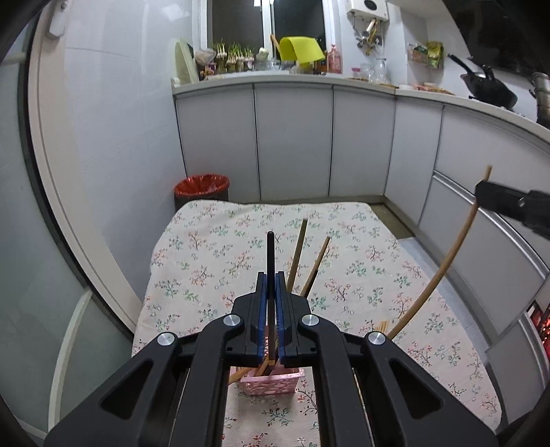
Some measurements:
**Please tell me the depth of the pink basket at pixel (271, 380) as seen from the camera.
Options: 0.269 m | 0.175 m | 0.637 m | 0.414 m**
0.175 m

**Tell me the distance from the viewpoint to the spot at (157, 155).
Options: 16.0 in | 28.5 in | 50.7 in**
28.5 in

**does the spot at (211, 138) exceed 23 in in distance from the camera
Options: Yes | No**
Yes

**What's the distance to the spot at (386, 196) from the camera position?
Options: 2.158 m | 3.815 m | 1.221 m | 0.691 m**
1.221 m

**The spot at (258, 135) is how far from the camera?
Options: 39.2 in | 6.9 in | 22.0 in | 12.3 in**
39.2 in

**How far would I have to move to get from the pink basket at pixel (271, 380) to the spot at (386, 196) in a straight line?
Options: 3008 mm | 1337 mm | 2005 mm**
1337 mm

